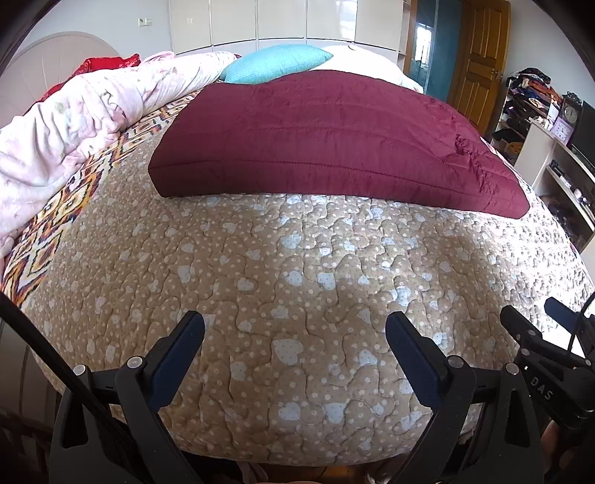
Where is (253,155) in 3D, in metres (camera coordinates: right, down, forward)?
(-0.038, -0.085, 0.194)

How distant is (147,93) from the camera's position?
1.610 ft

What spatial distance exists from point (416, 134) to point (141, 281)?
1.037ft

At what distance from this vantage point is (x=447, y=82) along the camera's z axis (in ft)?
6.628

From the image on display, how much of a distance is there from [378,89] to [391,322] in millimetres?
332

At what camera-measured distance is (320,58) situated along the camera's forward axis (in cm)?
65.9

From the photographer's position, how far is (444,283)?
0.164 m

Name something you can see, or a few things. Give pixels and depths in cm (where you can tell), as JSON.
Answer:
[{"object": "teal pillow", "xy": [279, 67], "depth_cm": 65.7}, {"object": "tan bedspread", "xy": [298, 283], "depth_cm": 16.9}, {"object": "maroon quilted garment", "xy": [327, 149], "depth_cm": 19.1}, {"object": "bunched pink floral duvet", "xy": [74, 123]}]

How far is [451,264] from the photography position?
0.177 metres

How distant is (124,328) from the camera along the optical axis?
0.439 ft

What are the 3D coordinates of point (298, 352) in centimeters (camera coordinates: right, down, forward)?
(0.2, 6.5, 13.4)

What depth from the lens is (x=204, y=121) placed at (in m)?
0.217

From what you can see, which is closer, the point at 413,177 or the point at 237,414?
the point at 237,414

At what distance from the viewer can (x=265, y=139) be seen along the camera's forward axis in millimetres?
195

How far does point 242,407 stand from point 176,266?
0.410 ft

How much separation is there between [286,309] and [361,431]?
9.9 centimetres

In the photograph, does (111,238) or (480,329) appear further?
(111,238)
